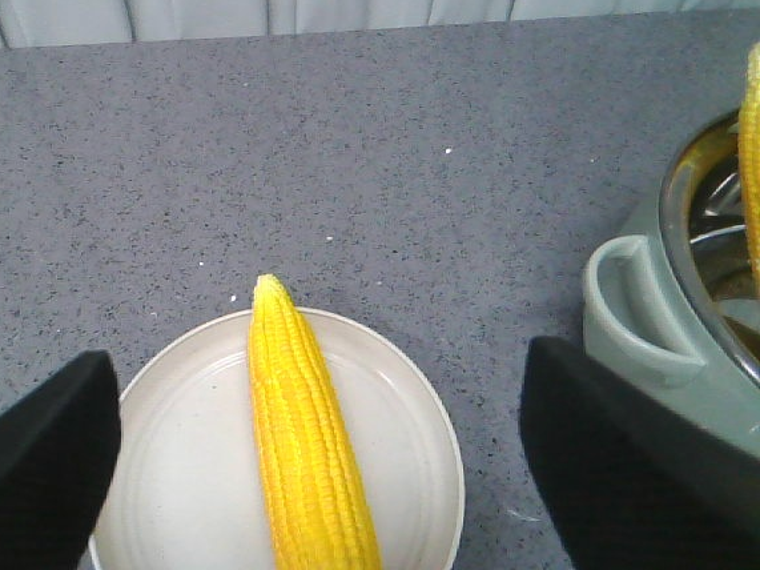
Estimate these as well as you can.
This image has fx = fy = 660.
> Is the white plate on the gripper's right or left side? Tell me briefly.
Left, no doubt.
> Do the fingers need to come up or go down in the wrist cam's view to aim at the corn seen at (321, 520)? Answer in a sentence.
Move down in the image.
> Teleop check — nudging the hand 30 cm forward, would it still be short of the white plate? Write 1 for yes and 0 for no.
0
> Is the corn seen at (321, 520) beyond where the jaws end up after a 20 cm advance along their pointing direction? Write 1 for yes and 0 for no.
0
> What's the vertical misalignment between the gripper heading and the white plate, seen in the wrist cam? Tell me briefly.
19.9 cm down relative to the gripper axis.
